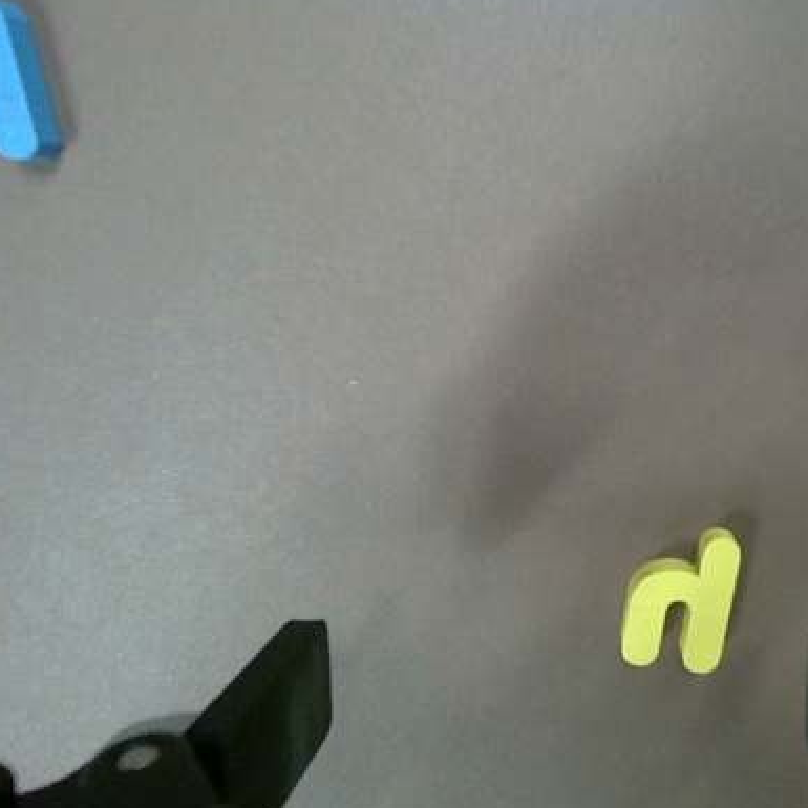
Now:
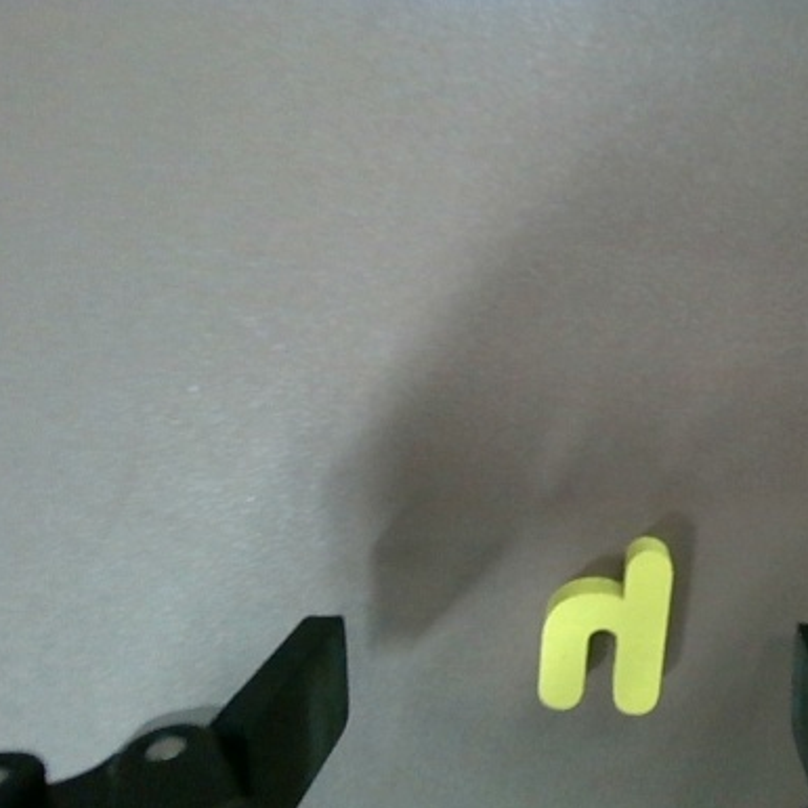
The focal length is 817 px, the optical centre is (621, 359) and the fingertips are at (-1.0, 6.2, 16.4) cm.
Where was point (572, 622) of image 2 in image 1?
[653, 594]
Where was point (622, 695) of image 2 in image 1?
[690, 657]
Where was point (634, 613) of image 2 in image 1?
[706, 589]
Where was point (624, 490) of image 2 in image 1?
[702, 486]
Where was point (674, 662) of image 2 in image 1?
[737, 630]
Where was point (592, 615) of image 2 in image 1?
[671, 589]
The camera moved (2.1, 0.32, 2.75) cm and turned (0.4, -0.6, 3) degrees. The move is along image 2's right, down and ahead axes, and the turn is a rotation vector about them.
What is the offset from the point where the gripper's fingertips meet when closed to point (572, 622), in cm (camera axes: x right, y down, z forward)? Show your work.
Same point in image 1: (653, 594)
Lens distortion: small
Without the rotation = (653, 594) rotated by (-0.4, 0.6, -3) degrees = (674, 598)
Shift in x = 674 − 572 = 102 px
Pixels from centre = 674 − 621 = 53 px
Depth = (focal length × move right − pixels from centre × move ahead) ÷ shift = (817 × 2.1 − 53 × 2.75) ÷ 102 = (1715.7 − 145.75) ÷ 102 = 1569.95 ÷ 102 = 15.4 cm
Right of the camera = (x − centre x) × depth ÷ focal length = (572 − 621) × 15.4 ÷ 817 = -0.9 cm
Down from the camera = (y − centre y) × depth ÷ focal length = (622 − 359) × 15.4 ÷ 817 = 5.0 cm
Offset = (right, down, depth) − fingertips = (-0.9, 5.0, 15.4) − (-1.0, 6.2, 16.4) = (0.1, -1.2, -1.0) cm
Between the fingers? maybe
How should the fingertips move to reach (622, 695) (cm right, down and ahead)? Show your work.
Same point in image 1: (690, 657)
Lens distortion: small
Without the rotation = (690, 657) rotated by (-0.4, 0.6, -3) degrees = (715, 660)
Shift in x = 715 − 622 = 93 px
Pixels from centre = 715 − 621 = 94 px
Depth = (focal length × move right − pixels from centre × move ahead) ÷ shift = (817 × 2.1 − 94 × 2.75) ÷ 93 = (1715.7 − 258.5) ÷ 93 = 1457.2 ÷ 93 = 15.7 cm
Right of the camera = (x − centre x) × depth ÷ focal length = (622 − 621) × 15.7 ÷ 817 = 0.0 cm
Down from the camera = (y − centre y) × depth ÷ focal length = (695 − 359) × 15.7 ÷ 817 = 6.5 cm
Offset = (right, down, depth) − fingertips = (0.0, 6.5, 15.7) − (-1.0, 6.2, 16.4) = (1.0, 0.3, -0.7) cm
Between the fingers? yes
